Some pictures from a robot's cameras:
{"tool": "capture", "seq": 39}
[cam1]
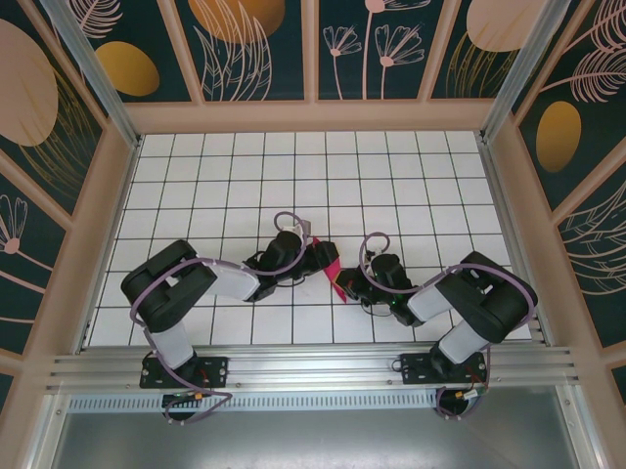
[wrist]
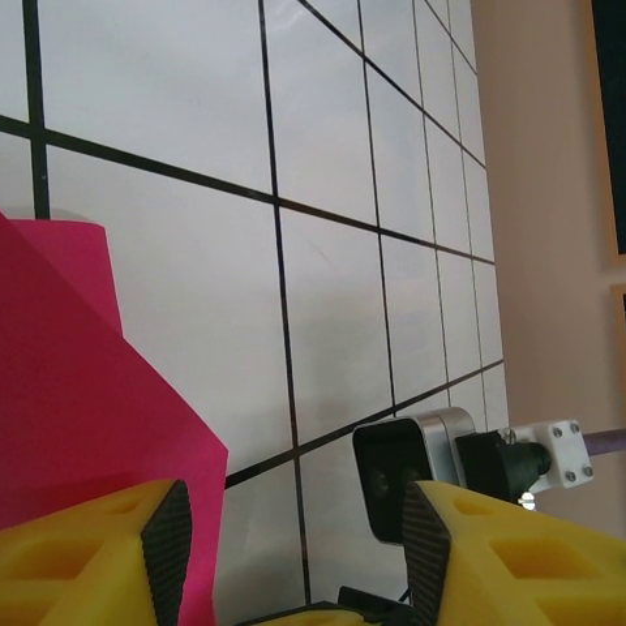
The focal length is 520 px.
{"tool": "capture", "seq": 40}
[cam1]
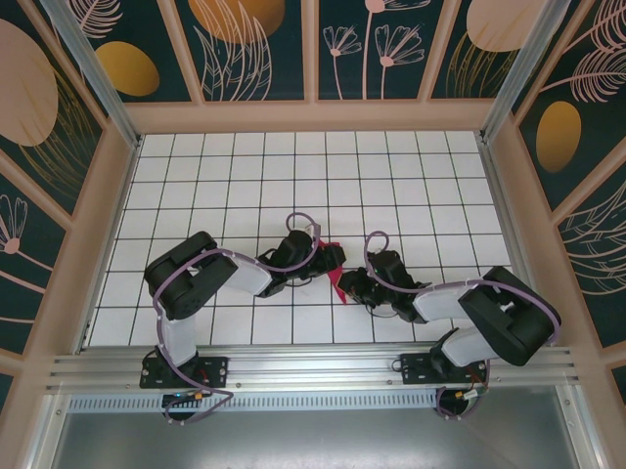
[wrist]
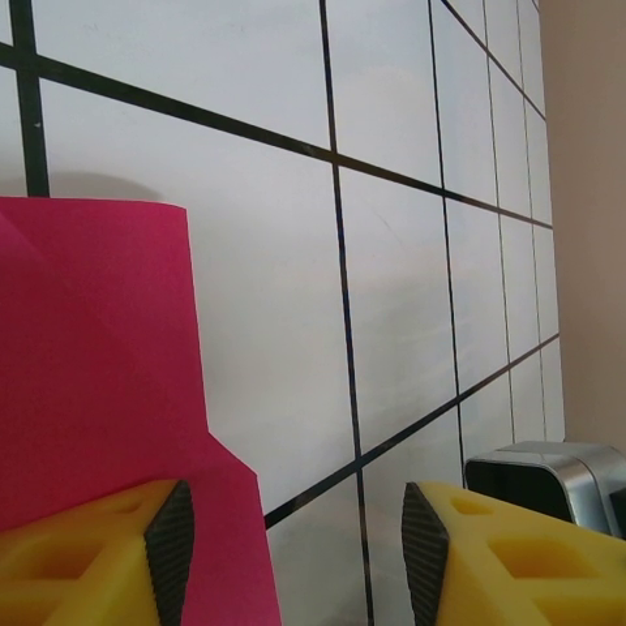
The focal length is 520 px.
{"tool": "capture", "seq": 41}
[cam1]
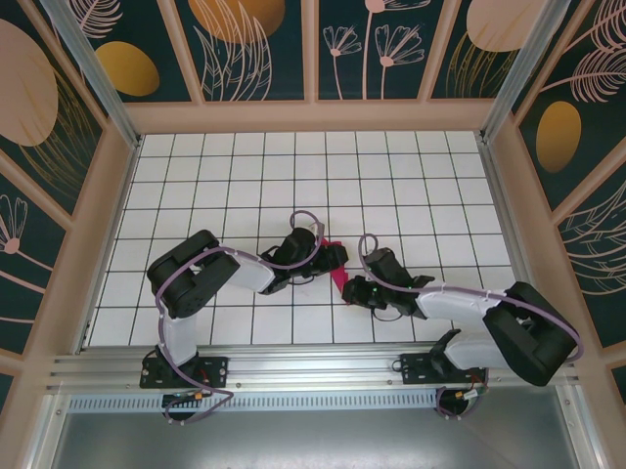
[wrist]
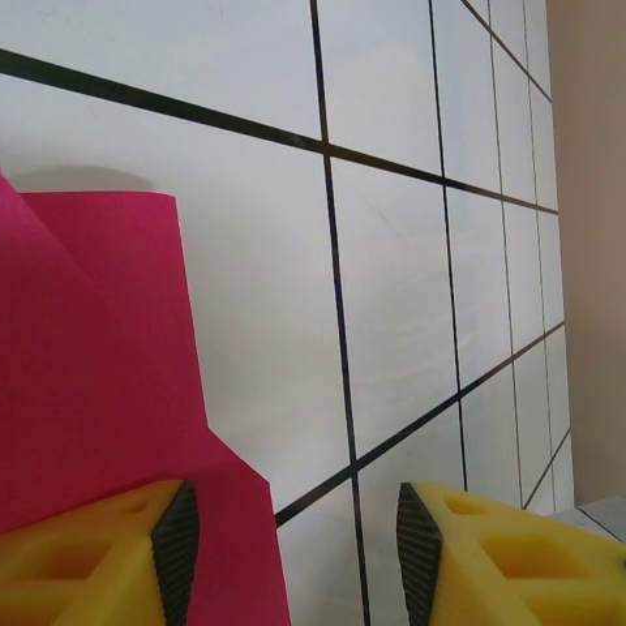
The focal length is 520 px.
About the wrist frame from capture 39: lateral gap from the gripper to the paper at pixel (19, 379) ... left 5.8 cm
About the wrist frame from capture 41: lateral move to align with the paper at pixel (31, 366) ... left 4.0 cm
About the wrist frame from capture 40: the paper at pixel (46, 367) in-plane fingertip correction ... left 3.8 cm, up 3.1 cm
